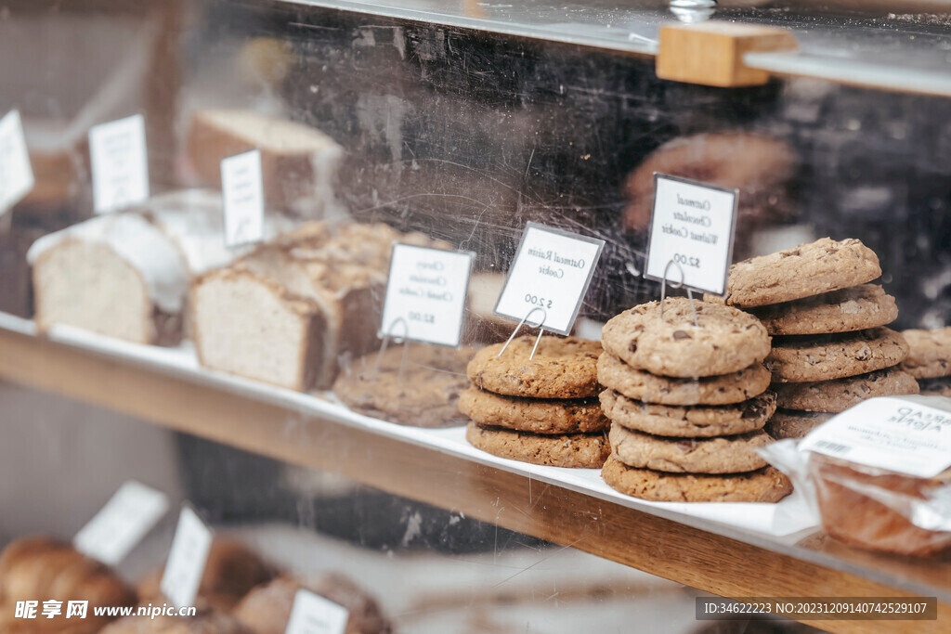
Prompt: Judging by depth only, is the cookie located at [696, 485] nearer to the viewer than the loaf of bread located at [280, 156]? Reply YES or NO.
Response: YES

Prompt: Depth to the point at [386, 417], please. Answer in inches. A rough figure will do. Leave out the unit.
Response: 33

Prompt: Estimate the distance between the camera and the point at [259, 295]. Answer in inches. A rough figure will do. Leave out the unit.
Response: 36

